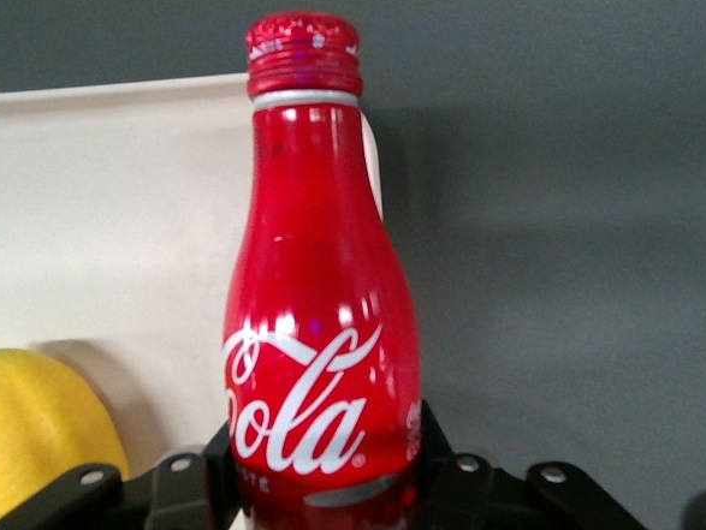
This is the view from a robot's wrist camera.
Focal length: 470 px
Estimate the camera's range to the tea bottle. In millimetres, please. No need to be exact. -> I don't see a tea bottle.
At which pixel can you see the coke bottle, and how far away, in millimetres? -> 316,334, 99 mm
